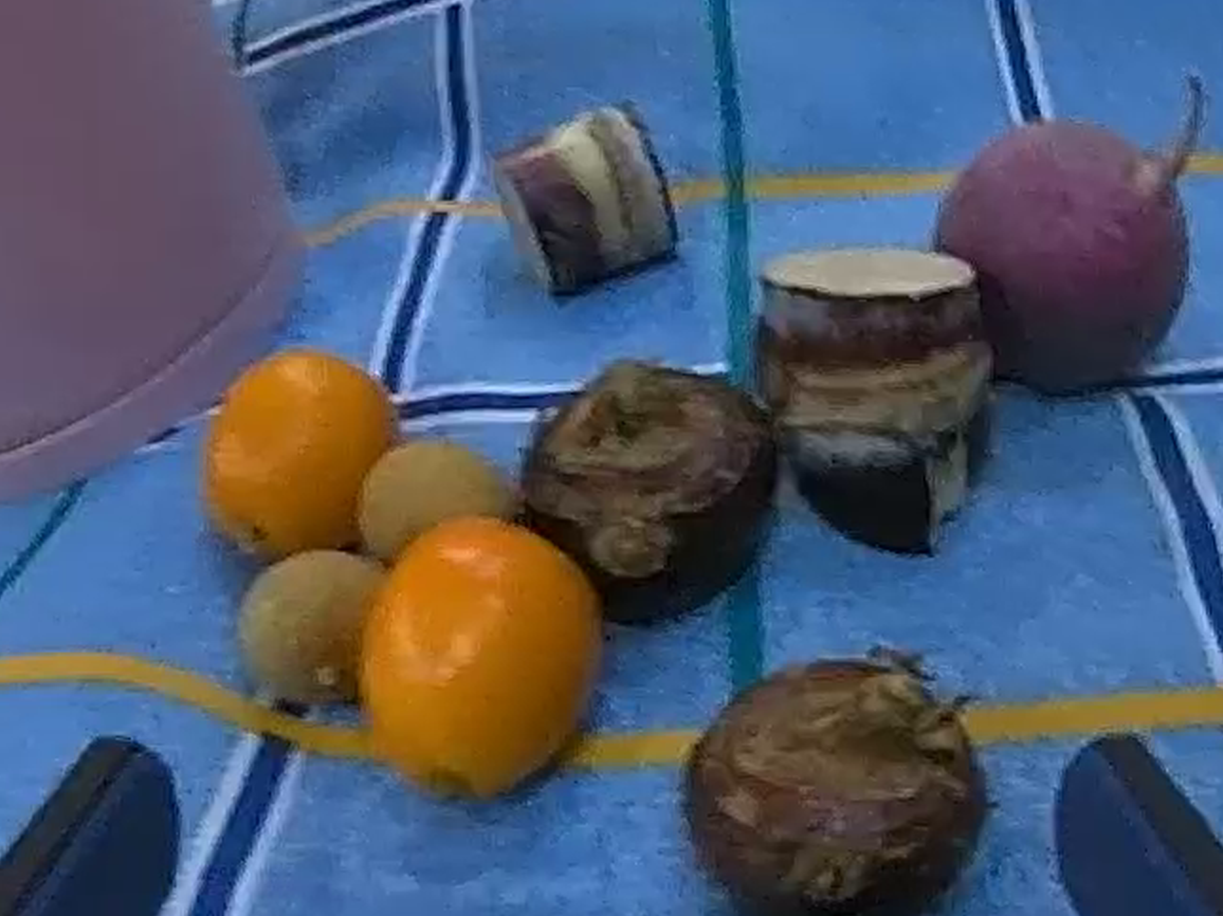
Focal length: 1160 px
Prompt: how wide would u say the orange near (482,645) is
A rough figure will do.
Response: About 0.03 meters

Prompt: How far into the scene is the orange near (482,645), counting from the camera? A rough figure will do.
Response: About 0.16 meters

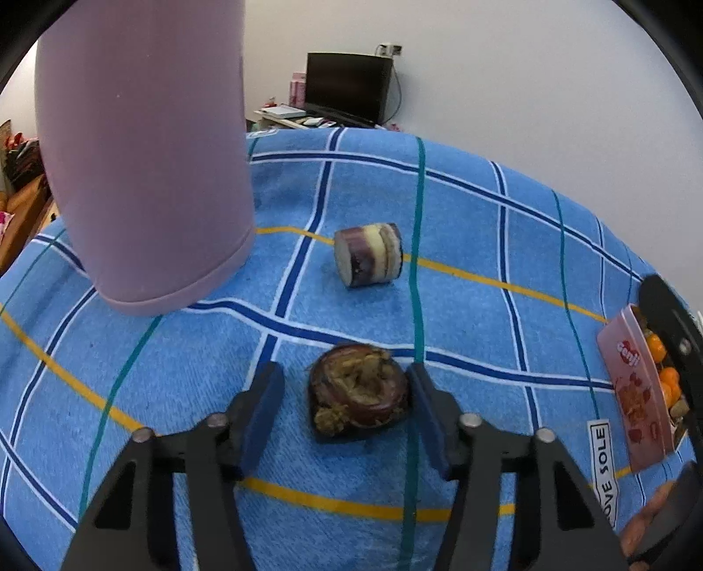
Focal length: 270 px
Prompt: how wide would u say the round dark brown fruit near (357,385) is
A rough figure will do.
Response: About 0.04 meters

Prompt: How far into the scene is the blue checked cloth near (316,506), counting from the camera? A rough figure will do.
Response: About 0.08 meters

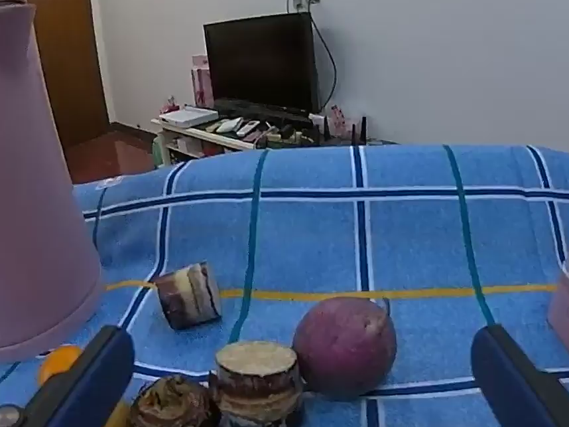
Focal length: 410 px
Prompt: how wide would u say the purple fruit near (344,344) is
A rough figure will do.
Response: About 0.05 meters

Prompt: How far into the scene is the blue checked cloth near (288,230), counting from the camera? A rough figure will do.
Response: About 0.29 meters

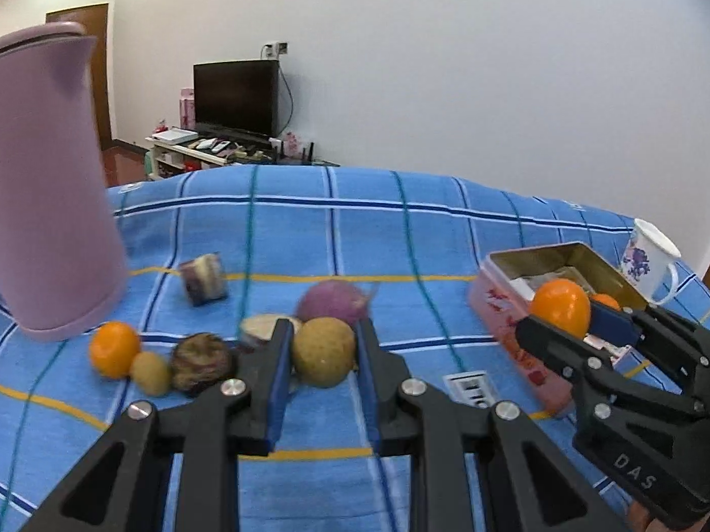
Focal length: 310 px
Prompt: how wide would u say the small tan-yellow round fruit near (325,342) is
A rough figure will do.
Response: About 0.02 meters

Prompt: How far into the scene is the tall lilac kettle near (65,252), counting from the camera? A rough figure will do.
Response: About 0.17 meters

